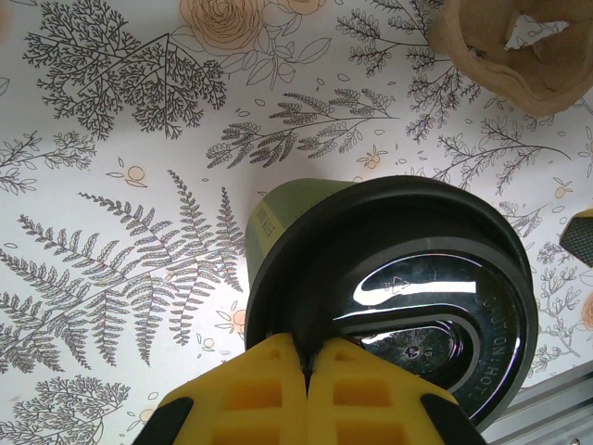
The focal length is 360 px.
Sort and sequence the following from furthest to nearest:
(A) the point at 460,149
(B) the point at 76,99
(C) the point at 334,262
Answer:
1. (A) the point at 460,149
2. (B) the point at 76,99
3. (C) the point at 334,262

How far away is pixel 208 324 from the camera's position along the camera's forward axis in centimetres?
21.0

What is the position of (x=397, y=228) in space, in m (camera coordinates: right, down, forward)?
(0.024, 0.001, 0.087)

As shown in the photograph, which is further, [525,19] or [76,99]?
[525,19]

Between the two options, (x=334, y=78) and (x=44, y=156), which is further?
(x=334, y=78)

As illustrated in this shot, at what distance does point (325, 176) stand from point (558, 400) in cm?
30.4

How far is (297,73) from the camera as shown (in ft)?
0.619

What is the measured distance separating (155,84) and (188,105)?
1.7 centimetres

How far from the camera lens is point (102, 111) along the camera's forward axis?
169 millimetres

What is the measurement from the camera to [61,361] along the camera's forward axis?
19.3 centimetres

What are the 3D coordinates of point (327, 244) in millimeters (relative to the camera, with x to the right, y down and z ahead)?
(7, 5, 91)

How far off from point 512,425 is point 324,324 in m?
0.326

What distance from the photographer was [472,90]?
218mm

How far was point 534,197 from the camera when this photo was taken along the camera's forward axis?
0.825ft

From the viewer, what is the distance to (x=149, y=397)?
0.695 ft

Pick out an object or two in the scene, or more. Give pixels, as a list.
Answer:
- green wall (279, 218)

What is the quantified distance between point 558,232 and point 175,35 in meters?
0.286

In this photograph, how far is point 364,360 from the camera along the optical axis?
0.076 meters
